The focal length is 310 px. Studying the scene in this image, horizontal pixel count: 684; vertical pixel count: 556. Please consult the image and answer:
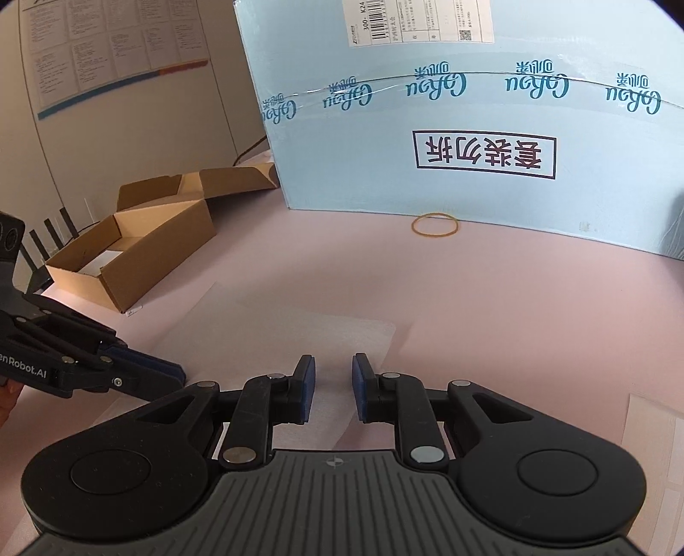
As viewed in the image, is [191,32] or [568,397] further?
[191,32]

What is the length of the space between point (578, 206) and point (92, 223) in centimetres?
171.1

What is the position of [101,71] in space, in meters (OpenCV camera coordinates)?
(-1.153, -1.077, 1.010)

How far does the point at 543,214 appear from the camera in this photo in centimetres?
23.2

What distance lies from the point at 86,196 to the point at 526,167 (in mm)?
1664

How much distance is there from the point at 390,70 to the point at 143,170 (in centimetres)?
164.4

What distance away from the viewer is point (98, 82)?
1021mm

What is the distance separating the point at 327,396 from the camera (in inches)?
6.24

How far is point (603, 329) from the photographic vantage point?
14.1 centimetres

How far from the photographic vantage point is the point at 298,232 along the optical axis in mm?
330

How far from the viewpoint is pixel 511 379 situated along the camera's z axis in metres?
0.14

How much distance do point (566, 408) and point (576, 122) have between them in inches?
8.24

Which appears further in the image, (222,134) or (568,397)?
(222,134)

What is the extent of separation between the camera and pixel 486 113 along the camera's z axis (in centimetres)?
21.1

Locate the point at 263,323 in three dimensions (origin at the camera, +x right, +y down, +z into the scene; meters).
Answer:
(-0.047, 0.026, 0.218)

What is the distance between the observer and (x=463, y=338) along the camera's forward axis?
0.17m

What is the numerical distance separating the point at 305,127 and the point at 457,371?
0.28m

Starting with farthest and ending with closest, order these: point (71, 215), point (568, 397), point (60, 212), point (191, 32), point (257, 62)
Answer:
point (191, 32), point (71, 215), point (60, 212), point (257, 62), point (568, 397)

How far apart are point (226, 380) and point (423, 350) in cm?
11.7

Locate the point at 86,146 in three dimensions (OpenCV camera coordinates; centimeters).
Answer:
(-117.4, -66.7, 108.7)

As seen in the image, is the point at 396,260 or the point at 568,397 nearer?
the point at 568,397

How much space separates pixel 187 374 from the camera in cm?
19.0

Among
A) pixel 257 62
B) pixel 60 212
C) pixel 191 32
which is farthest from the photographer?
pixel 191 32
